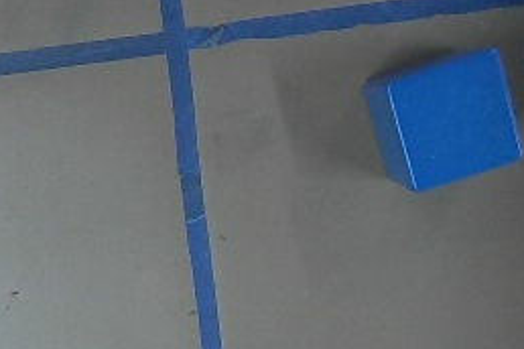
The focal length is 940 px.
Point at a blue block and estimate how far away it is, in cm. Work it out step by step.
Location: (443, 118)
Opposite edges: (379, 140), (510, 104)
Span in pixels = √((510 - 379)² + (140 - 104)²) = 136 px
Physical span ≈ 5.8 cm
Distance = focal length × physical span / span in pixels = 940 × 5.8 / 136 = 40.1 cm
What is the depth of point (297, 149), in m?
0.451
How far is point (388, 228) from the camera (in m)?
0.460
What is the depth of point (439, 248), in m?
0.463
